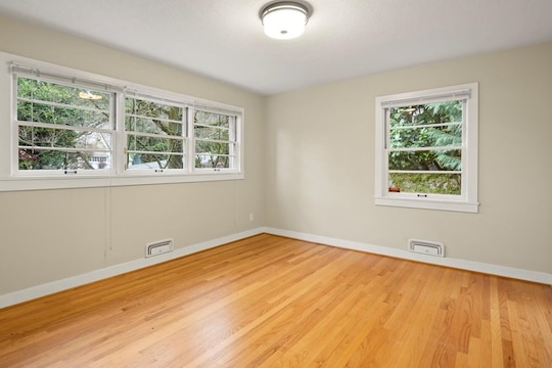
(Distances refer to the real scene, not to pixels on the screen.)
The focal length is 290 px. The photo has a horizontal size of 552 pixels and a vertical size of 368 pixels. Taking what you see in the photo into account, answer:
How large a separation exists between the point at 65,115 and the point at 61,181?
0.68m

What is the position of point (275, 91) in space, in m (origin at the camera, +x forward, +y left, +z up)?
(5.08, 0.02, 1.62)

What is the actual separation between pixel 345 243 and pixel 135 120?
134 inches

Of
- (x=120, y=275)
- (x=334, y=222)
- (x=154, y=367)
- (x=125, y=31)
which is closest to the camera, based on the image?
(x=154, y=367)

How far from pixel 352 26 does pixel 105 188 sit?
303 centimetres

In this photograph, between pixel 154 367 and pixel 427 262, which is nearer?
pixel 154 367

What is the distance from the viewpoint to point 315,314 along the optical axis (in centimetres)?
255

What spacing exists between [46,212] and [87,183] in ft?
1.47

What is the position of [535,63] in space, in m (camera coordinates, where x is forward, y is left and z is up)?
(3.29, -2.74, 1.29)

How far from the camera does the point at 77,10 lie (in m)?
2.30

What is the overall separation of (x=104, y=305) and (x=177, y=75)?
2.84 m

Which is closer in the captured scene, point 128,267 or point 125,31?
point 125,31

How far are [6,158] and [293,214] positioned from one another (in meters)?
3.88

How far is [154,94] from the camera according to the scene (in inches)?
140

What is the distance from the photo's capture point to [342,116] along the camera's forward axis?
4.54 m

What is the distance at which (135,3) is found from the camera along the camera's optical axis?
2.23 meters

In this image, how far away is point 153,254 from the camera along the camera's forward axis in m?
3.62

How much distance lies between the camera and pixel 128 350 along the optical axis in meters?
1.96

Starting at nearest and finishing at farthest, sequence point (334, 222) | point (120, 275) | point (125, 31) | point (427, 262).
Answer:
point (125, 31), point (120, 275), point (427, 262), point (334, 222)

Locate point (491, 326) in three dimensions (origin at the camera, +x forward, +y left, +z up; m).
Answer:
(2.46, -1.65, -1.09)

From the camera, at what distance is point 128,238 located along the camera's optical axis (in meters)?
3.35

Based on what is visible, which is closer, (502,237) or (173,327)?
(173,327)

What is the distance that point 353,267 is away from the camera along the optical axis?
12.3ft
